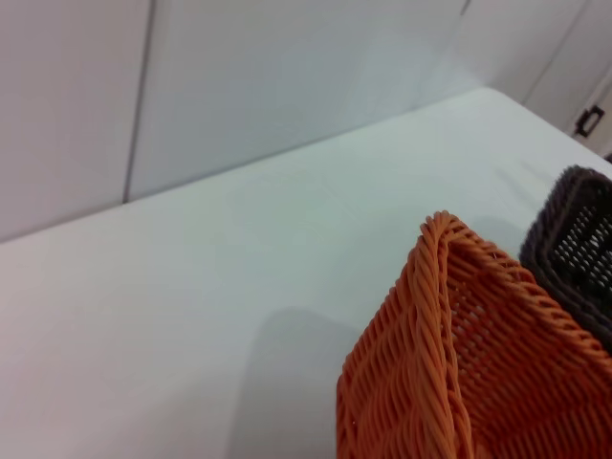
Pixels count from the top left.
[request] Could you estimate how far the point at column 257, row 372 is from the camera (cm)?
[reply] I'd estimate 37.8cm.
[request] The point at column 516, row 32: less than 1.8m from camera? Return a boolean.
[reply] True
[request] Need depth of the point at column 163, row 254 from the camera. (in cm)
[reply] Depth: 42.3cm.
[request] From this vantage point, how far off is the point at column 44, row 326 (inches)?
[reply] Maybe 13.9in.
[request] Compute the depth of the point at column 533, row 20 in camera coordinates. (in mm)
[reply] Maybe 731mm.
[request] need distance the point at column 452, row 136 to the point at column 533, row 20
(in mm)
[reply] approx 176mm
